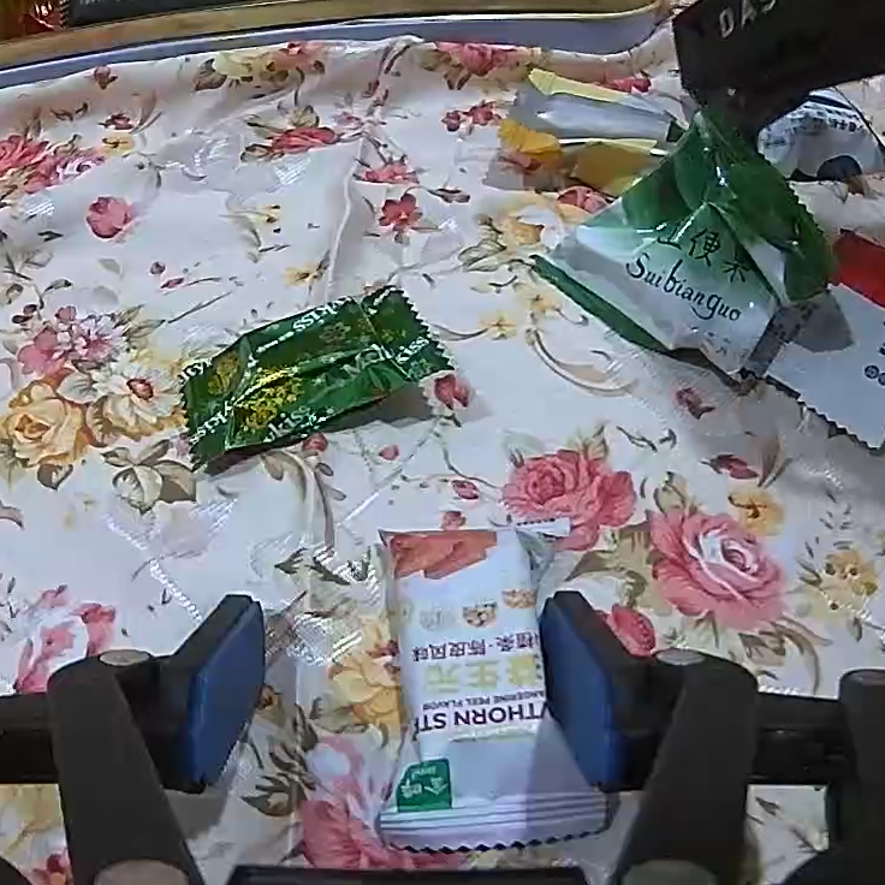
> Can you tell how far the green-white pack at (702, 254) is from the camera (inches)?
7.7 inches.
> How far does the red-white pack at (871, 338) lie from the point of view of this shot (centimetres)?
20.0 centimetres.
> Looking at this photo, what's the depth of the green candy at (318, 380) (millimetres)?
185 millimetres.
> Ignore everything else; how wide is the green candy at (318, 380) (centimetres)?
2.6 centimetres.
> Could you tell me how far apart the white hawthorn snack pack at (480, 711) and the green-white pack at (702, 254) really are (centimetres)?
11.5 centimetres.
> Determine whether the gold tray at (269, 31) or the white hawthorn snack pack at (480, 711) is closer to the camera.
The white hawthorn snack pack.
